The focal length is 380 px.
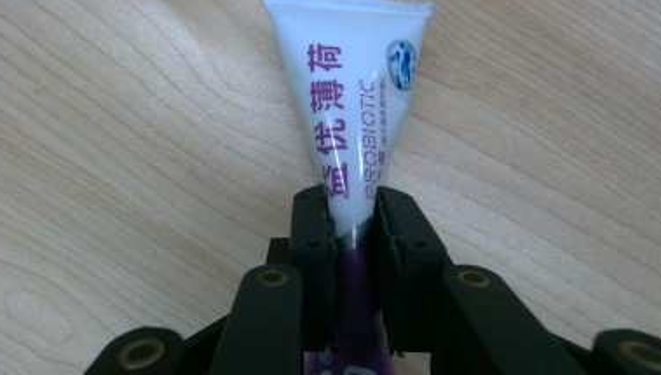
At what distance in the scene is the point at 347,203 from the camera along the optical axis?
8.6cm

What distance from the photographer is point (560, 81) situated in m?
0.124

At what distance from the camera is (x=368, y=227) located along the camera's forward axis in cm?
8.9

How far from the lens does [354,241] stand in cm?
8.8

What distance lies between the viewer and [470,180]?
0.121m

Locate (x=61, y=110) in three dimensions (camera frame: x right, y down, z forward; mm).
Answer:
(-87, -25, 119)

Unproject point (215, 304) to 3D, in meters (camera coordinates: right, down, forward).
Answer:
(-0.036, 0.037, 0.117)

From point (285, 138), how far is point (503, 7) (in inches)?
3.23

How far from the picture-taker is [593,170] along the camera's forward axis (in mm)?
122

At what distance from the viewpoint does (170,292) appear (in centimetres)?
11.7

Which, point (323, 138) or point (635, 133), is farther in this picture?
point (635, 133)

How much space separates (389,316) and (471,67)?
0.279ft

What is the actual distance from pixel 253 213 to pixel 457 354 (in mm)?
74

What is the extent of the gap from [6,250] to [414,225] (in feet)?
0.416

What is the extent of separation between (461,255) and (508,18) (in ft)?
0.255

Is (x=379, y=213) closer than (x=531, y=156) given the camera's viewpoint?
Yes

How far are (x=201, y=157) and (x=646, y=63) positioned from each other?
0.145m

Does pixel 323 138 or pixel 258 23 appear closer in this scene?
pixel 323 138

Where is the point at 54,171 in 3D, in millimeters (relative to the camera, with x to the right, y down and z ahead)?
(-89, -5, 118)

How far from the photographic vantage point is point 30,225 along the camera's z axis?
0.117 m

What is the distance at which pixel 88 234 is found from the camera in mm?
117
